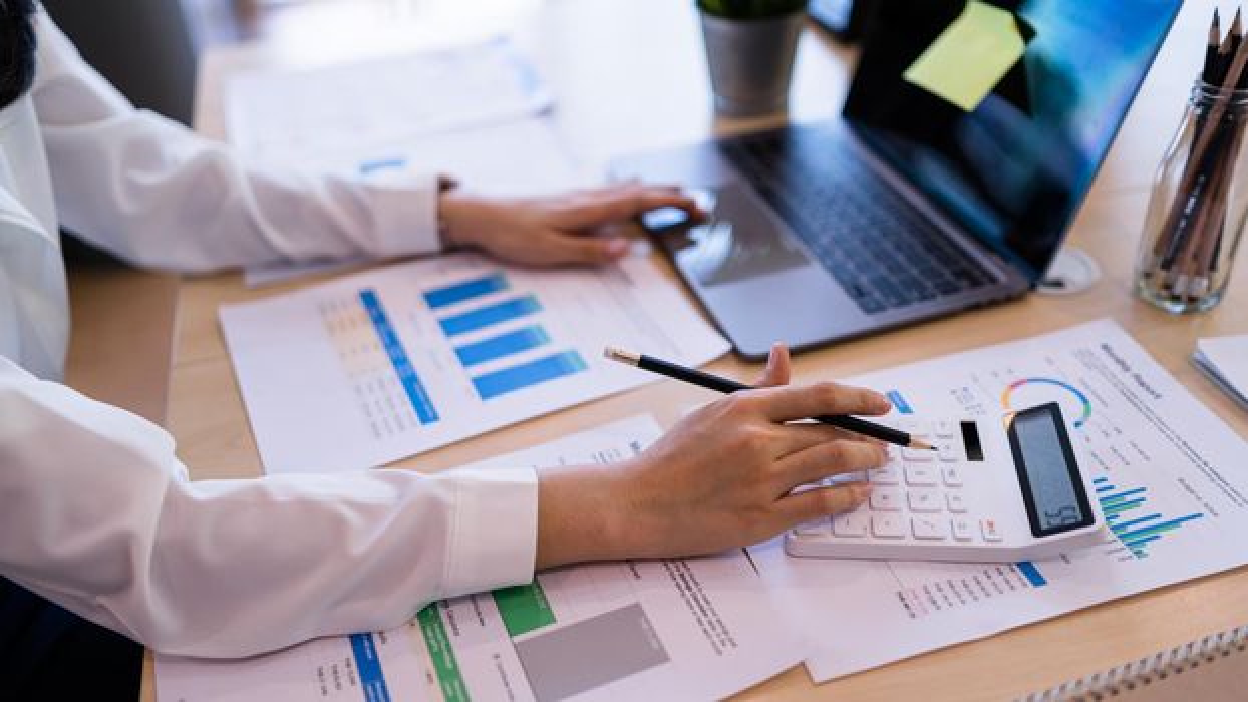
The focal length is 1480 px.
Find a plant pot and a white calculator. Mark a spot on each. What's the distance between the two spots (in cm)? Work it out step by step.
Plant pot: at (751, 61), depth ≈ 102.9 cm
White calculator: at (966, 496), depth ≈ 72.3 cm
Difference in the image plane ≈ 28.4 cm
Depth difference = 102.9 - 72.3 = 30.6 cm
Straight-line distance = sqrt(difference in the image plane^2 + depth difference^2) = sqrt(28.4^2 + 30.6^2) = 41.7 cm
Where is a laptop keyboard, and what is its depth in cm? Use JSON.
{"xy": [853, 219], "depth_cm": 92.4}
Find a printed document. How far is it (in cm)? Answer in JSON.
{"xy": [446, 354], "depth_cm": 85.0}
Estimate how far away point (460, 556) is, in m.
0.70
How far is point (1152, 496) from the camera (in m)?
0.74
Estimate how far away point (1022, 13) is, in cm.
86.3
